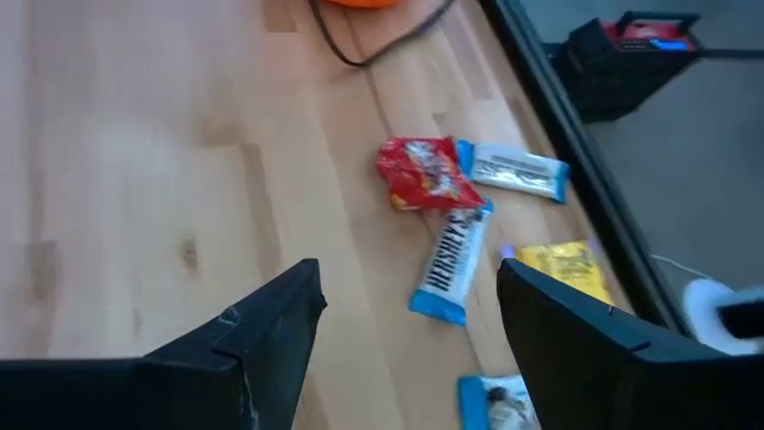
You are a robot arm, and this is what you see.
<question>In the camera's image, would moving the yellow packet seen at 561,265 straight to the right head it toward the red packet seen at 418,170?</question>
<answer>no</answer>
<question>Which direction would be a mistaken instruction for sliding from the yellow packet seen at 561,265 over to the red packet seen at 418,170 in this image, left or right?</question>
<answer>right</answer>
